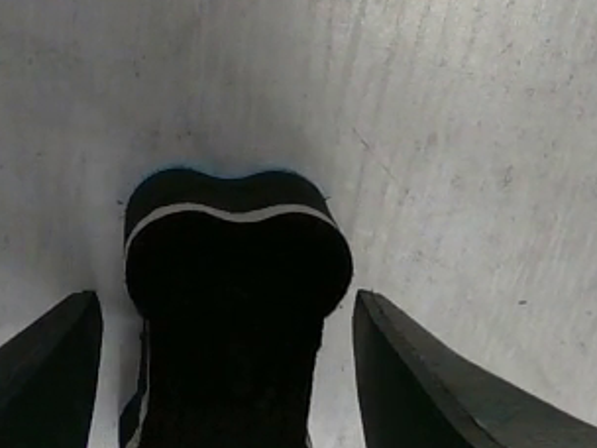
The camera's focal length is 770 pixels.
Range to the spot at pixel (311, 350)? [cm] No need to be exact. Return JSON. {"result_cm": 14}
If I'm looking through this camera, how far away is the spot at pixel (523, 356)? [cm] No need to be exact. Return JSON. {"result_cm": 18}
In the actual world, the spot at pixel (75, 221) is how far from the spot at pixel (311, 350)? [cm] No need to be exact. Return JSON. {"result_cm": 5}
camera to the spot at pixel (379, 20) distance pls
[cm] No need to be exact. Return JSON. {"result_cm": 14}
